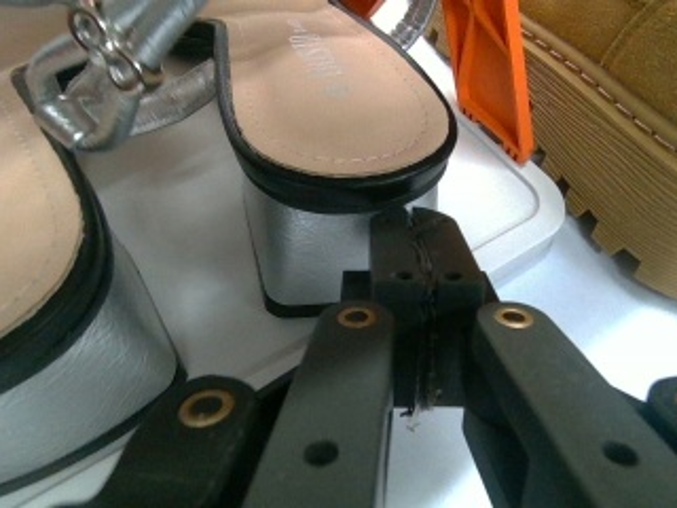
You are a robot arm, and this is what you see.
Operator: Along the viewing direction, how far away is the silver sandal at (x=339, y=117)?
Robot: 0.094 meters
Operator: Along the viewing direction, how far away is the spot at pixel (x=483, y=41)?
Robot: 0.163 meters
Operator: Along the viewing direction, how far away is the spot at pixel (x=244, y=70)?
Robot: 0.103 meters
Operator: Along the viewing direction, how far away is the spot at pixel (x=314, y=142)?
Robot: 0.089 meters
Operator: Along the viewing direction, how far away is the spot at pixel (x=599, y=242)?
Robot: 0.158 meters
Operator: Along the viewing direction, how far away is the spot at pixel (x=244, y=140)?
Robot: 0.087 meters
